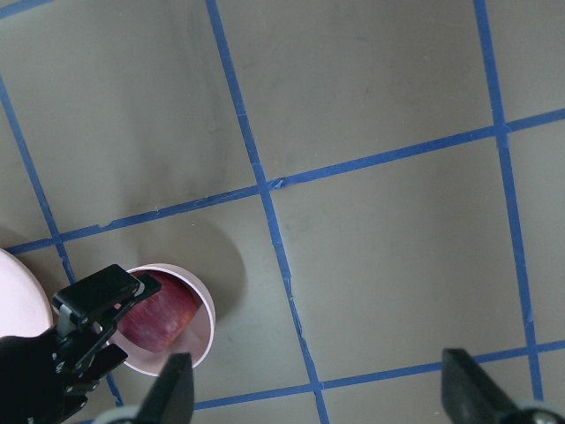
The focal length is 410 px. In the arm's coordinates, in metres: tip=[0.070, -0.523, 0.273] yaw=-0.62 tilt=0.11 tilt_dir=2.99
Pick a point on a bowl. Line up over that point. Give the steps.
Bowl: at (195, 339)
Spot straight below the gripper: (323, 229)
Offset right in the image ≈ -0.137 m
Offset up in the image ≈ -0.115 m
Image right, in the arm's axes = (cos(yaw), sin(yaw)) = (cos(-0.62), sin(-0.62)) = (0.814, -0.581)
Image up, in the arm's axes = (-sin(yaw), cos(yaw)) = (0.581, 0.814)
Move = offset right × image right + offset up × image up = -0.137 × (0.814, -0.581) + (-0.115) × (0.581, 0.814) = (-0.178, -0.014) m
New position = tip + move = (0.070, -0.523) + (-0.178, -0.014) = (-0.108, -0.537) m
Distance to move = √((-0.178)² + (-0.014)²) = 0.179 m
Lined up already (within 0.02 m)? 0.179 ≥ 0.02, so no
